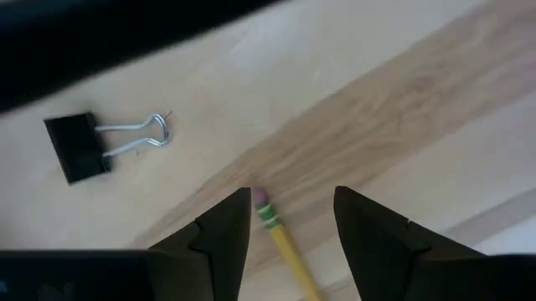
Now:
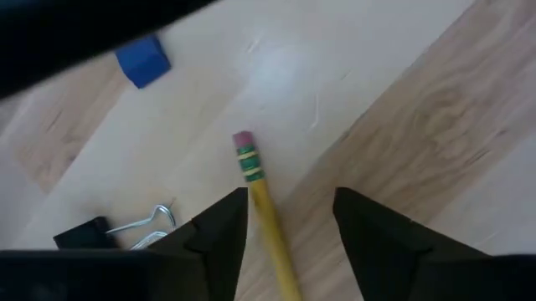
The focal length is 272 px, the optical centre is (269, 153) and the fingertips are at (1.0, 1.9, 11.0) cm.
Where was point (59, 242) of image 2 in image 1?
[51, 129]
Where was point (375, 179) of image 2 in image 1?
[350, 134]
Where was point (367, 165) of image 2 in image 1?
[347, 121]
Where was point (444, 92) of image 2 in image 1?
[420, 80]
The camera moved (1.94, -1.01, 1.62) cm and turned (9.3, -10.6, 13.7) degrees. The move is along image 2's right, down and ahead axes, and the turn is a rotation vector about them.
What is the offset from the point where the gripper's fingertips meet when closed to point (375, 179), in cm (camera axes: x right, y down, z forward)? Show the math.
Same point in image 1: (350, 134)
Lens distortion: small
Corrected for the turn = (350, 134) rotated by (-9.3, 10.6, -13.7) degrees = (406, 152)
Disparity in x = 406 - 375 = 31 px
Pixels from centre = 406 - 269 = 137 px
Depth = (focal length * move right - pixels from centre * move ahead) / disparity = (272 * 1.94 - 137 * 1.62) / 31 = (527.68 - 221.94) / 31 = 305.74 / 31 = 9.9 cm
Right of the camera = (x - centre x) * depth / focal length = (375 - 269) * 9.9 / 272 = 3.9 cm
Down from the camera = (y - centre y) * depth / focal length = (179 - 153) * 9.9 / 272 = 0.9 cm
Offset = (right, down, depth) - fingertips = (3.9, 0.9, 9.9) - (1.0, 1.9, 11.0) = (2.9, -1.0, -1.1) cm
Would the fingertips close on that exact spot? maybe
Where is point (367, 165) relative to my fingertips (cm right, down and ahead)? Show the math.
Same point in image 1: (347, 121)
Lens distortion: small
Corrected for the turn = (347, 121) rotated by (-9.3, 10.6, -13.7) degrees = (398, 139)
Disparity in x = 398 - 367 = 31 px
Pixels from centre = 398 - 269 = 129 px
Depth = (focal length * move right - pixels from centre * move ahead) / disparity = (272 * 1.94 - 129 * 1.62) / 31 = (527.68 - 208.98) / 31 = 318.7 / 31 = 10.3 cm
Right of the camera = (x - centre x) * depth / focal length = (367 - 269) * 10.3 / 272 = 3.7 cm
Down from the camera = (y - centre y) * depth / focal length = (165 - 153) * 10.3 / 272 = 0.5 cm
Offset = (right, down, depth) - fingertips = (3.7, 0.5, 10.3) - (1.0, 1.9, 11.0) = (2.7, -1.4, -0.7) cm
Would the fingertips close on that exact spot? maybe
